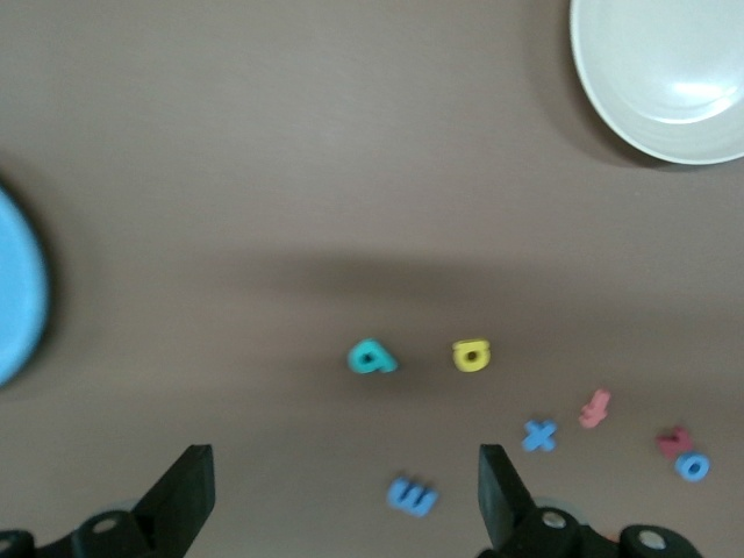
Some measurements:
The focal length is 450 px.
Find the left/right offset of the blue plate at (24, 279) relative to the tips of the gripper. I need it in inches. left by 9.5 in
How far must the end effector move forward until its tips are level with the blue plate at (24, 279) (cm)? approx. 16.0 cm
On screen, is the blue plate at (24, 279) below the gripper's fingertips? no
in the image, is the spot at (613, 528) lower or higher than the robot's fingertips lower
